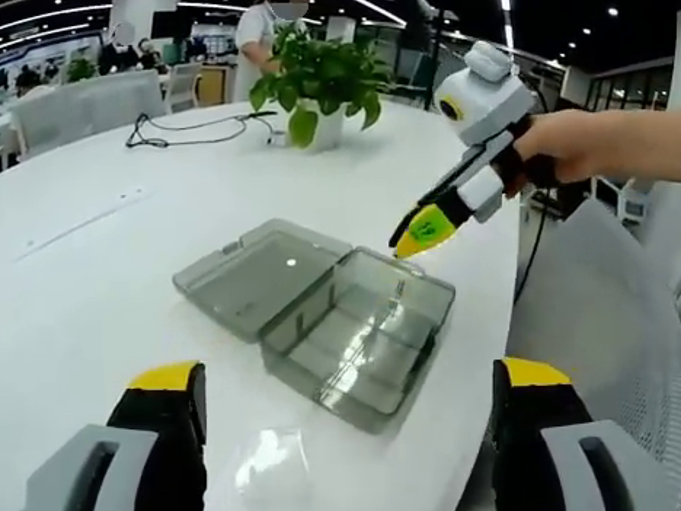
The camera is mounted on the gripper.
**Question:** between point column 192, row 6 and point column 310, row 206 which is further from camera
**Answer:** point column 192, row 6

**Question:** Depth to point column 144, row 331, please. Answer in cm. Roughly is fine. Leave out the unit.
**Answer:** 25

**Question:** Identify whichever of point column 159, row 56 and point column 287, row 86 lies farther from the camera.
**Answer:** point column 159, row 56

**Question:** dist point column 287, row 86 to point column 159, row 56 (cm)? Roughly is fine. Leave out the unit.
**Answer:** 366

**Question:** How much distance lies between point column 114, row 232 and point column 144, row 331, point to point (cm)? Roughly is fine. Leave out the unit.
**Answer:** 20

